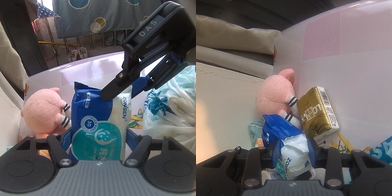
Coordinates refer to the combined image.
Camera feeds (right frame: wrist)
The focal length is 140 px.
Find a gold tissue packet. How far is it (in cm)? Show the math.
Position in the image: (317, 112)
Opposite edges: (307, 91), (324, 137)
Apparent span = √((324 - 307)² + (137 - 91)²) = 49 px
Real span ≈ 8.4 cm
Depth = focal length × real span / apparent span = 140 × 8.4 / 49 = 24.0 cm
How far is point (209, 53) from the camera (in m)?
0.294
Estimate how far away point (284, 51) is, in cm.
37.1
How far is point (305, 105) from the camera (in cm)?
24.8
